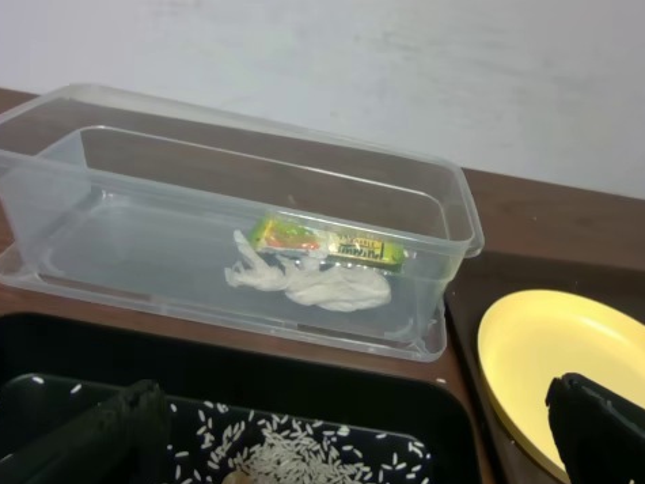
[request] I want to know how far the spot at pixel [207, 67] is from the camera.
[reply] approximately 55.1 centimeters
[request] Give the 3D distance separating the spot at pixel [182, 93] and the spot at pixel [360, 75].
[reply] approximately 22.5 centimeters
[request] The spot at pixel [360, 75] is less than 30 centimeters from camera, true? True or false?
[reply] false
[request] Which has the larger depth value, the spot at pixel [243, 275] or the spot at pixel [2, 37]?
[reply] the spot at pixel [2, 37]
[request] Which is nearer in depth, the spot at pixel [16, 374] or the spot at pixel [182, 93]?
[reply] the spot at pixel [16, 374]
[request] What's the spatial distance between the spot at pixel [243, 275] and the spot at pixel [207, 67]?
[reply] approximately 35.9 centimeters
